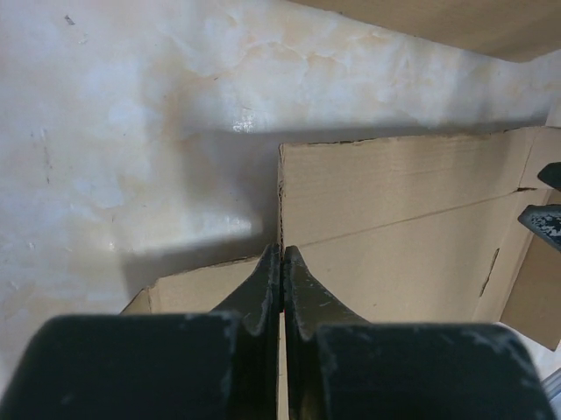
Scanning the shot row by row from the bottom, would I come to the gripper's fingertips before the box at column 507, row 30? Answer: yes
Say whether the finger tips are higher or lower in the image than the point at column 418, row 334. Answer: higher
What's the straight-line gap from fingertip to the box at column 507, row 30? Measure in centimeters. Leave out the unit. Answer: 18.7
